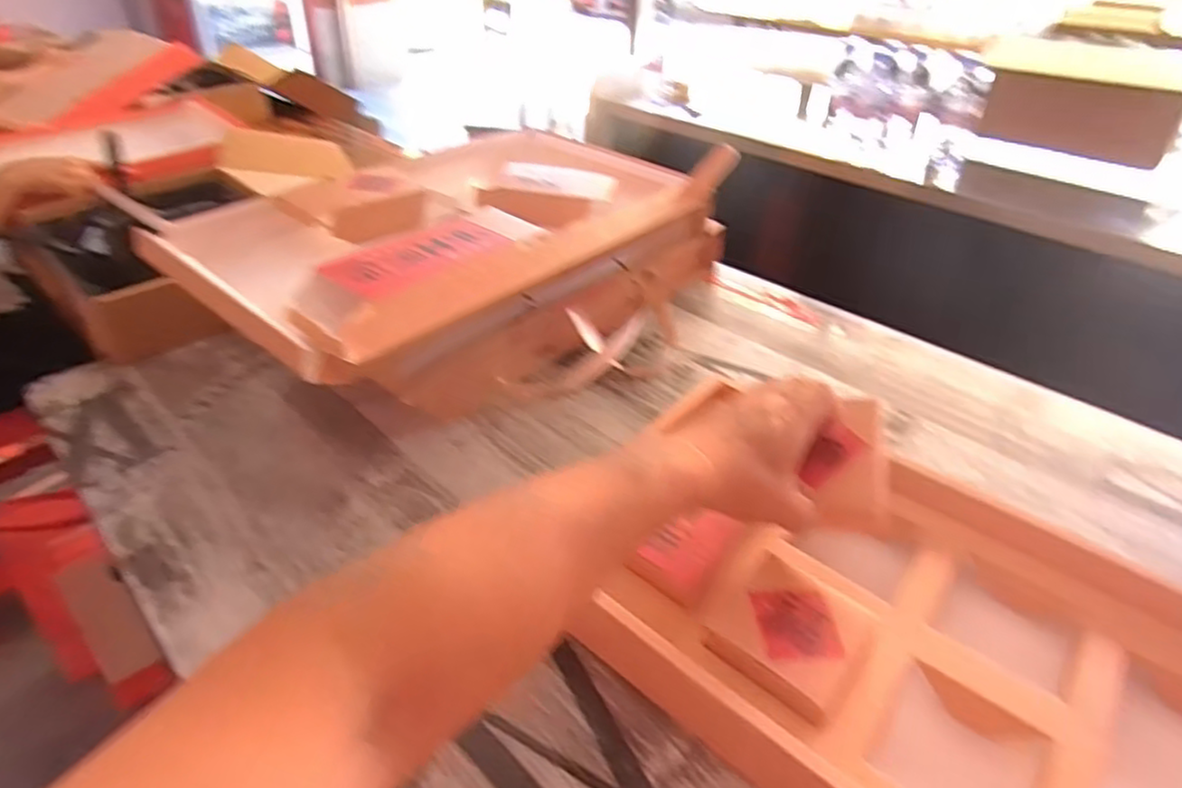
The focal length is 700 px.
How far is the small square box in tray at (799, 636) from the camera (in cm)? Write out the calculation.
Endpoints: (719, 595), (853, 677)
Actual span ≈ 10.5 cm
Apparent span = √((853 - 719)² + (677 - 595)²) = 157 px
Distance = focal length × actual span / apparent span = 700 × 10.5 / 157 = 46.8 cm
